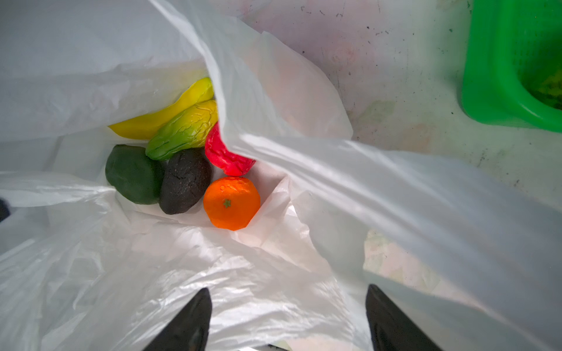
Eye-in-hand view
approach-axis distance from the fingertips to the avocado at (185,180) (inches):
7
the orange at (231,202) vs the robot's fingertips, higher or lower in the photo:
higher
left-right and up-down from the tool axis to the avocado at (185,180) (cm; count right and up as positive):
-14, -3
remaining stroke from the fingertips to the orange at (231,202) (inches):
6
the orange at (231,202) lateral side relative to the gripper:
left
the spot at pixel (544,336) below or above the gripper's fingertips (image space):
below
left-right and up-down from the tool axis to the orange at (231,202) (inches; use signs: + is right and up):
-3, -2
